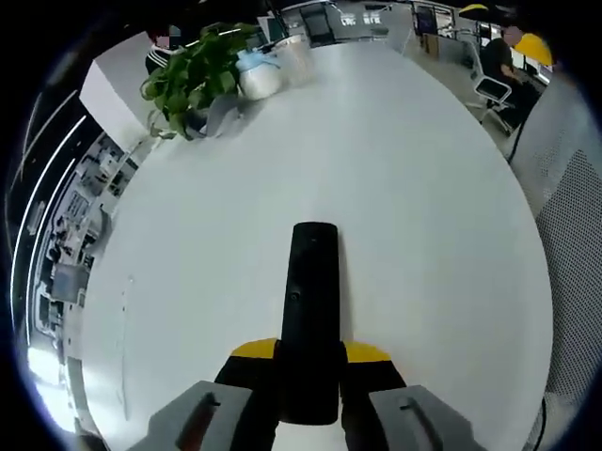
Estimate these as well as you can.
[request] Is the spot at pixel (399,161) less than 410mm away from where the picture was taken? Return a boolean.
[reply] true
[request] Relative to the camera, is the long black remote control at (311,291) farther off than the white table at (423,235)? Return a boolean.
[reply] false
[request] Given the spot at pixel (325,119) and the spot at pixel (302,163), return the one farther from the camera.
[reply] spot at pixel (325,119)
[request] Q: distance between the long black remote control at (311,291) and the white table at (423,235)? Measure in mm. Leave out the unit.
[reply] 108
